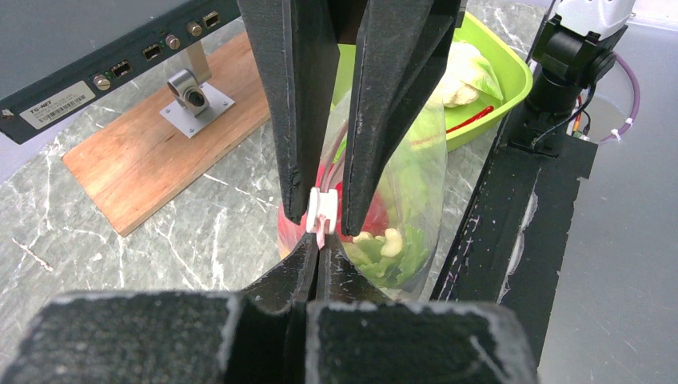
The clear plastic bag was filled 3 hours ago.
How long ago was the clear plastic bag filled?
3 hours ago
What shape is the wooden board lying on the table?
The wooden board is a long rectangle.
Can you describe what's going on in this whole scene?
Two sets of dark robot fingers meet at the top of a clear plastic bag with red and green contents, around a small pale piece. Behind it are a bright green container and a wooden board with a metal bracket on a grey marble-patterned surface. A dark device with ports sits at the upper left, and black equipment with cables stands on the right.
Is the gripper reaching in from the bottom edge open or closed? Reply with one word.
Closed
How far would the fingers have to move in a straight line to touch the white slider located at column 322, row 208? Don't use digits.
three centimetres
